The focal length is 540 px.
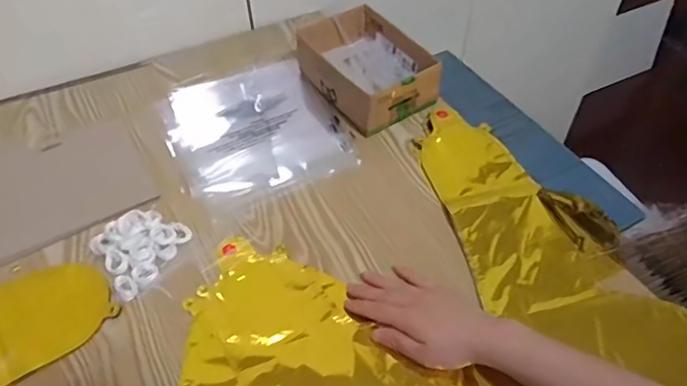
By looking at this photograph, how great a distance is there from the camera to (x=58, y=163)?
69.6 cm

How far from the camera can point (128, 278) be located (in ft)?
1.88

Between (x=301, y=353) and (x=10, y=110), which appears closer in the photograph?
(x=301, y=353)

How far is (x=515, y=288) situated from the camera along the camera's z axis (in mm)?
570

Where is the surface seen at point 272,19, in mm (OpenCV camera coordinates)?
(-121, -296, 916)

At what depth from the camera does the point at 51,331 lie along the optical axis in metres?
0.54

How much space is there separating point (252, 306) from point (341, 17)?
462mm

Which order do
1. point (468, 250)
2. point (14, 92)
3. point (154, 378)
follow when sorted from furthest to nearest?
point (14, 92) > point (468, 250) > point (154, 378)

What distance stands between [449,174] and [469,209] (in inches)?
2.49

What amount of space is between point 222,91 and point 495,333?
511 millimetres

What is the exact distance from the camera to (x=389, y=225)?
24.79 inches

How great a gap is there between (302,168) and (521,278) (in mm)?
294

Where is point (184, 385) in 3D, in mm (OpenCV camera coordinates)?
(-148, 180, 503)

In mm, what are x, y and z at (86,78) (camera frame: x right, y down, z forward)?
(-399, -178, 834)

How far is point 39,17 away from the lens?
0.77m

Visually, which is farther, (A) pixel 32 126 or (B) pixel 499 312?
(A) pixel 32 126

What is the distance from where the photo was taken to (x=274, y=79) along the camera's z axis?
0.81m

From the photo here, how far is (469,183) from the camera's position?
2.183 ft

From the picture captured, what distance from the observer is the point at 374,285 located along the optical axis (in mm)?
567

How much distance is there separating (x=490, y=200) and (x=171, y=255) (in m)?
0.38

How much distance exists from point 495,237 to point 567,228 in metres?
0.09

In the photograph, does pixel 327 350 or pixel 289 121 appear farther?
pixel 289 121

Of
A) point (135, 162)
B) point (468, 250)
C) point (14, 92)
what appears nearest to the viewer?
point (468, 250)
